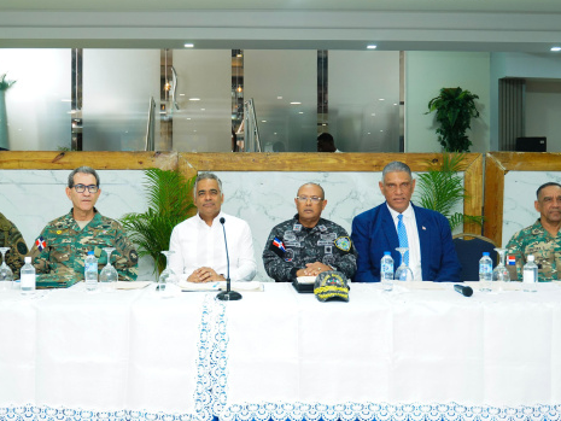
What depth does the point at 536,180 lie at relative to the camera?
5.92 metres

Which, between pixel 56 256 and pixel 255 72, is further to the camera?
pixel 255 72

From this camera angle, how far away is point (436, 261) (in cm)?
413

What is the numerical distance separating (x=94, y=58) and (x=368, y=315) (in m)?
8.47

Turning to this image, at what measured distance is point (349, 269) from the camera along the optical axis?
387cm

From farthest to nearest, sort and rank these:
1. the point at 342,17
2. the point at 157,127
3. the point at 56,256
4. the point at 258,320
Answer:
1. the point at 157,127
2. the point at 342,17
3. the point at 56,256
4. the point at 258,320

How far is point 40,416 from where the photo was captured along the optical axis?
8.65ft

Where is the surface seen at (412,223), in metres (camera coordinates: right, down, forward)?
(0.75, 0.07, 4.15)

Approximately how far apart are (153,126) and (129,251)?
6337 millimetres

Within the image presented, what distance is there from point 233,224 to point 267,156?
169 centimetres

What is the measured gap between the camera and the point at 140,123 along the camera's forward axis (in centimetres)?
1032

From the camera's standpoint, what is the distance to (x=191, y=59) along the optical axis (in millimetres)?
10346

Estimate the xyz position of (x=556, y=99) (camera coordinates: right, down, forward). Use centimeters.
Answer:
(434, -175, 1158)

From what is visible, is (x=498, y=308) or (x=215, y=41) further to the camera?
(x=215, y=41)

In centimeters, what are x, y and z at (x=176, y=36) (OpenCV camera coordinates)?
(-99, -166, 674)

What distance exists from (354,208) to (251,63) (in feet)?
17.1

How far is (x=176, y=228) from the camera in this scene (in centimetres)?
406

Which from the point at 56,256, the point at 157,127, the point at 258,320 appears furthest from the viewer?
the point at 157,127

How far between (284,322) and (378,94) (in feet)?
27.3

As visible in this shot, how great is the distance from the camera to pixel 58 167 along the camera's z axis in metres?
5.59

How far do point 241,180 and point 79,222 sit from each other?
211cm

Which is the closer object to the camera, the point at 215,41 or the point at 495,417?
the point at 495,417

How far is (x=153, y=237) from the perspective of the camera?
17.7ft
